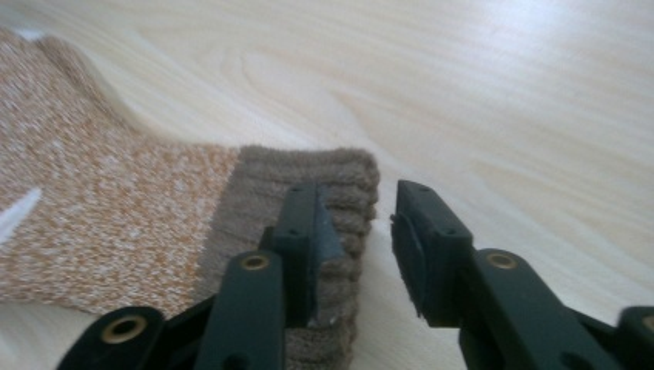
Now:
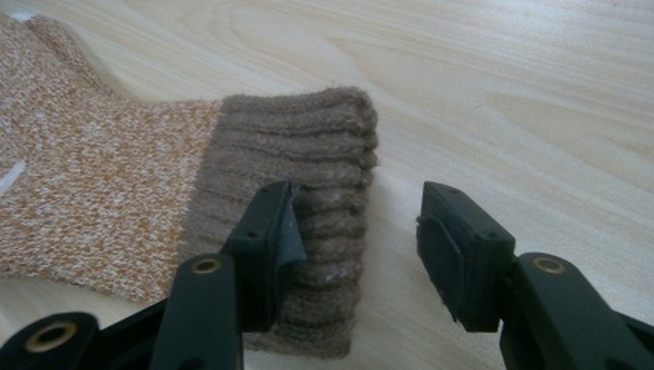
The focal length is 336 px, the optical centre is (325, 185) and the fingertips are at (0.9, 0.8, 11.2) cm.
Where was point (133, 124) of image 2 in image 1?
[151, 161]
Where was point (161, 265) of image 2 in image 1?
[176, 300]
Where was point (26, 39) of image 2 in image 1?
[38, 61]
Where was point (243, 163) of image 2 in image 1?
[258, 208]
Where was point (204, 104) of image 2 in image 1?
[222, 150]
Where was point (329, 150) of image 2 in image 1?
[338, 199]
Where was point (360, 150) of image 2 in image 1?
[365, 202]
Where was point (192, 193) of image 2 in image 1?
[208, 232]
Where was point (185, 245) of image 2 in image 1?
[202, 282]
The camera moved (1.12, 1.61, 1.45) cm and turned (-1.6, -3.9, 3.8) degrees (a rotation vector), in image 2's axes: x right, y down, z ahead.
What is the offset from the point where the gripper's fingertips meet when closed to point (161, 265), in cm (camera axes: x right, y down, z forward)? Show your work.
Same point in image 1: (176, 300)
Lens distortion: small
Without the rotation = (176, 300) rotated by (1.6, 3.9, -3.8) degrees = (211, 295)
Disparity in x = 211 - 161 = 50 px
Pixels from centre = 211 - 325 = -114 px
Depth = (focal length * move right - pixels from centre * move ahead) / disparity = (336 * 1.12 - (-114) * 1.45) / 50 = (376.32 - (-165.3)) / 50 = 541.62 / 50 = 10.8 cm
Right of the camera = (x - centre x) * depth / focal length = (161 - 325) * 10.8 / 336 = -5.3 cm
Down from the camera = (y - centre y) * depth / focal length = (265 - 185) * 10.8 / 336 = 2.6 cm
From the fingertips = (right, down, depth) - fingertips = (-5.3, 2.6, 10.8) - (0.9, 0.8, 11.2) = (-6.2, 1.8, -0.4) cm
Between the fingers? no
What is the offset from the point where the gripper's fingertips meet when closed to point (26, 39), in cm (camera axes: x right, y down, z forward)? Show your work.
Same point in image 1: (38, 61)
Lens distortion: small
Without the rotation = (38, 61) rotated by (1.6, 3.9, -3.8) degrees = (66, 75)
Disparity in x = 66 - 26 = 40 px
Pixels from centre = 66 - 325 = -259 px
Depth = (focal length * move right - pixels from centre * move ahead) / disparity = (336 * 1.12 - (-259) * 1.45) / 40 = (376.32 - (-375.55)) / 40 = 751.87 / 40 = 18.8 cm
Right of the camera = (x - centre x) * depth / focal length = (26 - 325) * 18.8 / 336 = -16.7 cm
Down from the camera = (y - centre y) * depth / focal length = (39 - 185) * 18.8 / 336 = -8.2 cm
From the fingertips = (right, down, depth) - fingertips = (-16.7, -8.2, 18.8) - (0.9, 0.8, 11.2) = (-17.6, -9.0, 7.6) cm
Between the fingers? no
